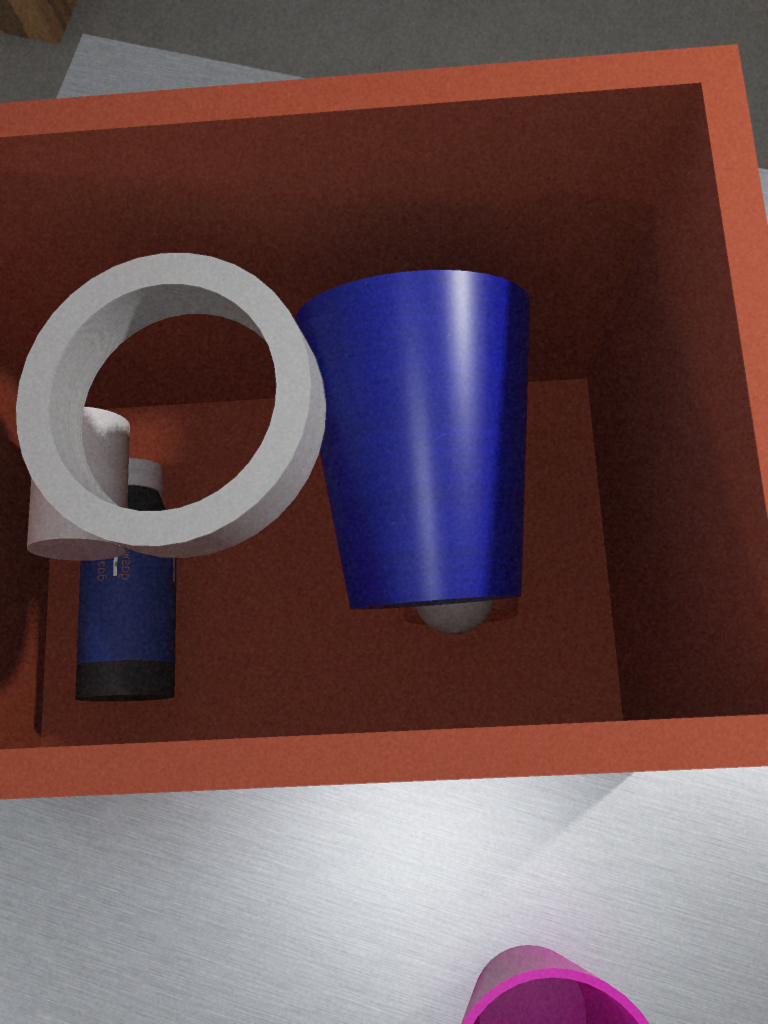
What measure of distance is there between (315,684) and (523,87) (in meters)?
0.280

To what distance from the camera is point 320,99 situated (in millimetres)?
272

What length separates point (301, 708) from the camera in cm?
44.2

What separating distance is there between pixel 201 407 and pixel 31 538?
0.127m

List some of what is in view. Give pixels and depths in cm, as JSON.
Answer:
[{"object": "cup", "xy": [424, 434], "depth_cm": 29.8}]

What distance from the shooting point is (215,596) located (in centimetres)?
45.8

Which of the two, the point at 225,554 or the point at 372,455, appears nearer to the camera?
the point at 372,455

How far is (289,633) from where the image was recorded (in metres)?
0.451

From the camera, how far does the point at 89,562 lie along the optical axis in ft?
1.393

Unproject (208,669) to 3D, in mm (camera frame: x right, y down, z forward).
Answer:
(-85, 76, 449)

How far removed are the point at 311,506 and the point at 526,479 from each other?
0.108 meters

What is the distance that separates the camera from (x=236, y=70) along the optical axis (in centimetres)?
53.9

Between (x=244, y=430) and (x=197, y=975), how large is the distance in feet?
0.847

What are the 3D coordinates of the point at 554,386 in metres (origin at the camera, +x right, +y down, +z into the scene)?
(0.087, -0.064, 0.475)

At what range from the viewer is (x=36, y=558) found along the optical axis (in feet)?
1.485

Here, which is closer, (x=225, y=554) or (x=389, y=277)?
(x=389, y=277)

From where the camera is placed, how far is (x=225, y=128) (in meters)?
0.276

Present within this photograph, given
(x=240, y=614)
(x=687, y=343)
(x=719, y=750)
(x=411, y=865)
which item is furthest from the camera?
(x=240, y=614)
